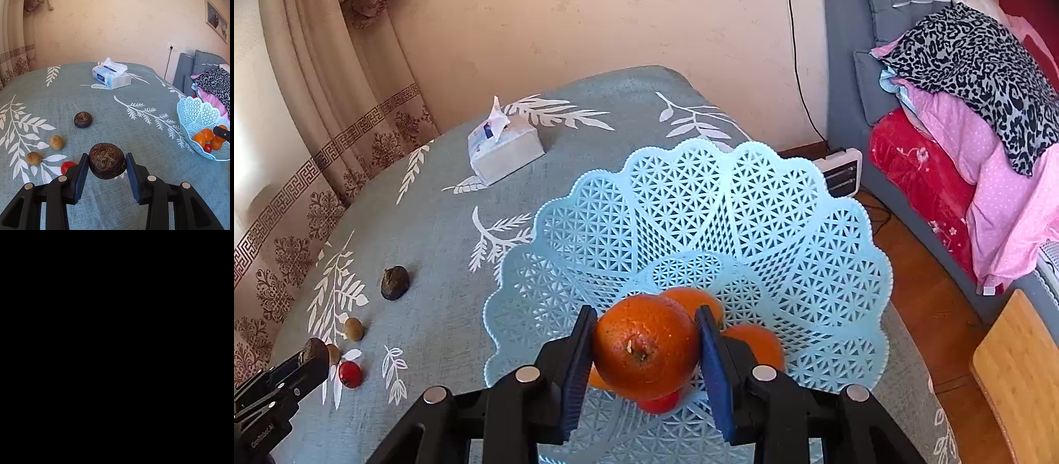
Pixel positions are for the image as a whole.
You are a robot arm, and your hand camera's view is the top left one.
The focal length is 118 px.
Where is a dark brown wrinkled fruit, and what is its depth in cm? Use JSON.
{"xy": [107, 160], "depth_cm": 10.6}
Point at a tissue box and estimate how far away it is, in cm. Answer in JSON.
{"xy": [112, 76], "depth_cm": 35.1}
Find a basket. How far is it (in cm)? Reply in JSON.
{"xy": [196, 115], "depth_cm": 28.8}
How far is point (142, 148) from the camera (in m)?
0.226
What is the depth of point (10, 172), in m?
0.156
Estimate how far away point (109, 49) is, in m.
0.988
